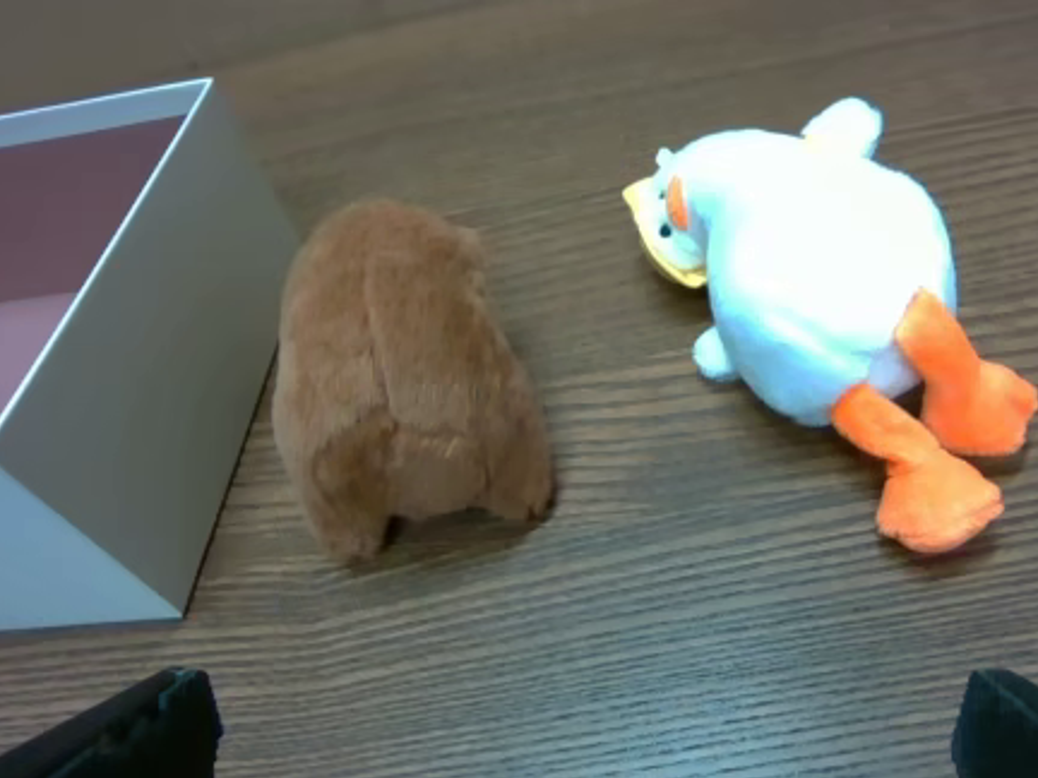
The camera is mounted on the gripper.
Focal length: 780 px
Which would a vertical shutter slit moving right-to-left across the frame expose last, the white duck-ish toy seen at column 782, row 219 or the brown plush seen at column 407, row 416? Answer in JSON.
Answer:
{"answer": "the brown plush"}
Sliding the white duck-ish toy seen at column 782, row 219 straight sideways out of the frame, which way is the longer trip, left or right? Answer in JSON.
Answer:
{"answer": "left"}
